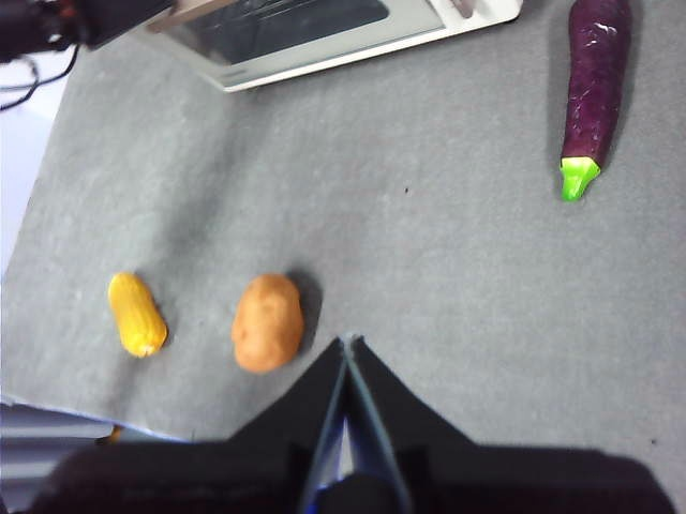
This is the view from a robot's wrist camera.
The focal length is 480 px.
In photo terms, if a rope tied to the eggplant is pulled leftwards, does the eggplant move toward the centre or away from the centre? -> toward the centre
If this photo were printed as a transparency, would the eggplant appear on the left or right when viewed face-down? -> left
Is the gripper's horizontal pixel coordinate larger or smaller than the potato's, when x is measured from the left edge of the camera image? -> larger
Seen from the wrist camera, if the arm fetches the potato and brings it back to the gripper's starting point, is the trip back a move to the left? -> no
